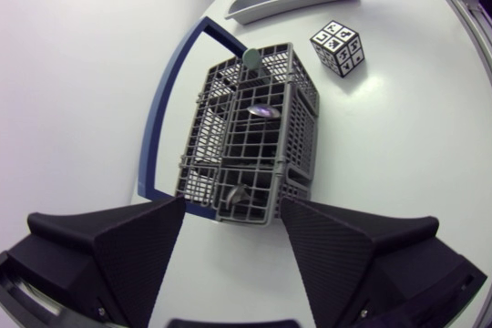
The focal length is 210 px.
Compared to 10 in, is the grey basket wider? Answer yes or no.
No
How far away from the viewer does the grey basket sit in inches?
Around 9 in.
